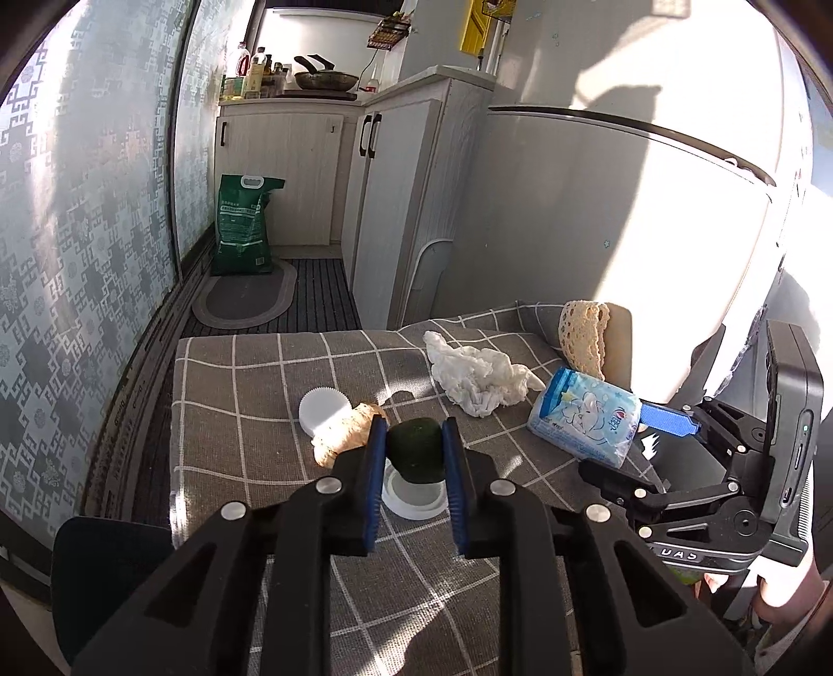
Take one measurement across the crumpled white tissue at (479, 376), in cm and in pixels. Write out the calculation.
Real size: about 4.8 cm
Opposite edges: (469, 415), (488, 348)
Size in pixels = sqrt((488 - 469)^2 + (415 - 348)^2) = 70 px
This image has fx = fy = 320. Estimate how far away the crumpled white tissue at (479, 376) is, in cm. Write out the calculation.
Distance from the camera = focal length * real size / size in pixels = 320 * 4.8 / 70 = 21.9 cm
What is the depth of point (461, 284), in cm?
48.8
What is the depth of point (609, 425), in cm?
17.6
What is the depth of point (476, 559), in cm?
12.1
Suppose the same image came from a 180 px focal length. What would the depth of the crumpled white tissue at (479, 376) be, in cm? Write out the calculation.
Distance from the camera = focal length * real size / size in pixels = 180 * 4.8 / 70 = 12.3 cm
